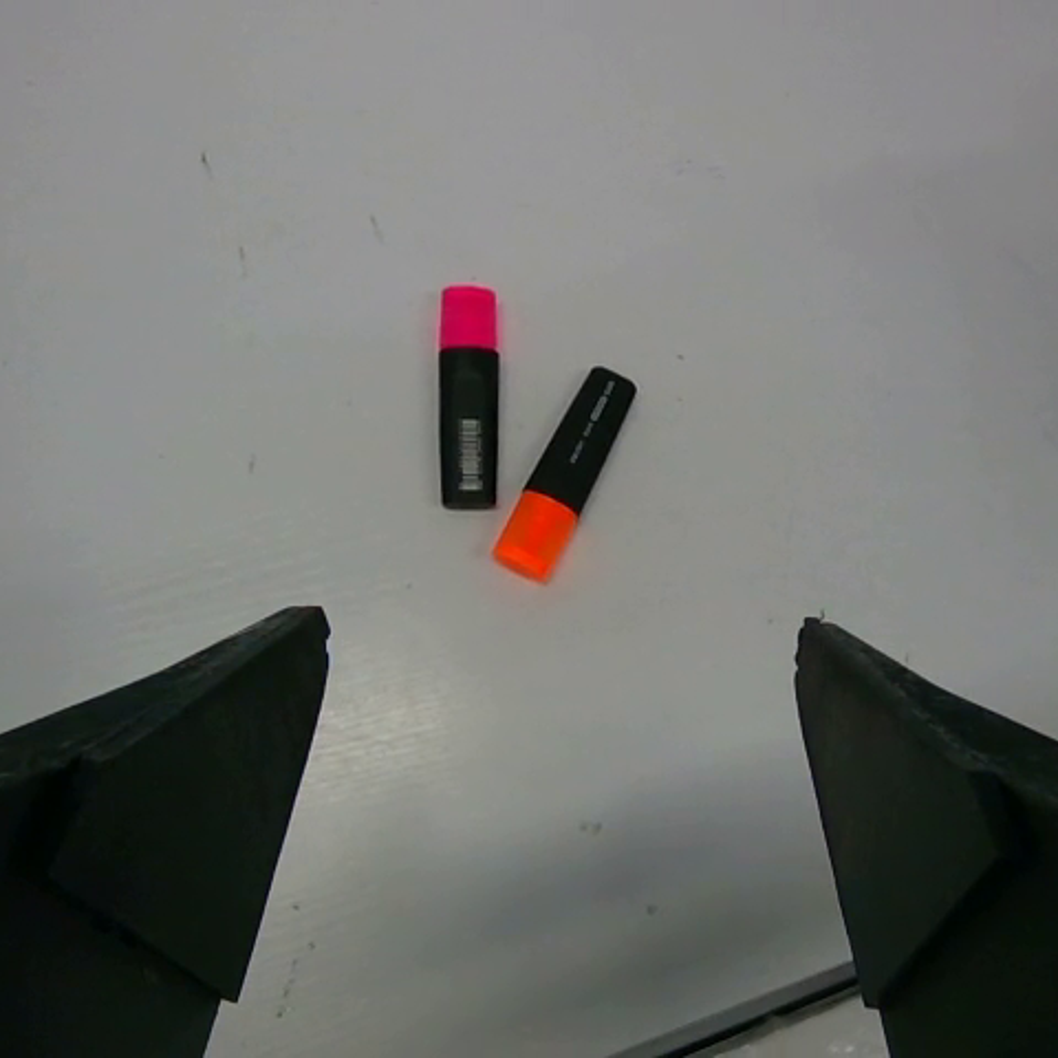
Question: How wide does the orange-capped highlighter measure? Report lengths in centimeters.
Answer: ~2.6 cm.

